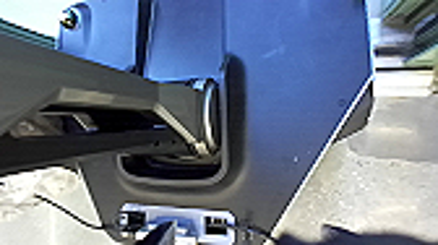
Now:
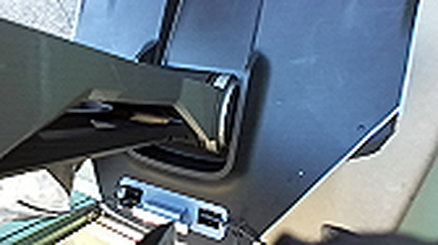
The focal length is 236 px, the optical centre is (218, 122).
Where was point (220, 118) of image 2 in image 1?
[204, 118]
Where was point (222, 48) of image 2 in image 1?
[197, 58]
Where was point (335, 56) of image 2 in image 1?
[301, 42]
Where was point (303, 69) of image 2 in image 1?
[275, 60]
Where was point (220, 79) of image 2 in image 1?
[198, 83]
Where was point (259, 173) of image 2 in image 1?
[255, 168]
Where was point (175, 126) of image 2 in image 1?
[160, 131]
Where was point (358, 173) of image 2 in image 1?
[356, 155]
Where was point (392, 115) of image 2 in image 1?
[367, 84]
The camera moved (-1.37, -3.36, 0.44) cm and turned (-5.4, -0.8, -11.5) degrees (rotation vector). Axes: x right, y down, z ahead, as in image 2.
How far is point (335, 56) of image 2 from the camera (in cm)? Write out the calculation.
In image 1: (301, 42)
Lens distortion: small
Without the rotation = (301, 42) rotated by (5.4, 0.8, 11.5) degrees = (325, 35)
Parallax in y = 35 - 56 = -21 px
Pixels from centre = 35 - 122 = -87 px
Depth = (focal length * move down - pixels from centre * move ahead) / parallax = (236 * (-3.36) - (-87) * 0.44) / (-21) = (-792.96 - (-38.28)) / (-21) = -754.68 / (-21) = 35.9 cm
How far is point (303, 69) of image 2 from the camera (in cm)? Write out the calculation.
In image 1: (275, 60)
Lens distortion: small
Without the rotation = (275, 60) rotated by (5.4, 0.8, 11.5) degrees = (294, 49)
Parallax in y = 49 - 69 = -20 px
Pixels from centre = 49 - 122 = -73 px
Depth = (focal length * move down - pixels from centre * move ahead) / parallax = (236 * (-3.36) - (-73) * 0.44) / (-20) = (-792.96 - (-32.12)) / (-20) = -760.84 / (-20) = 38.0 cm
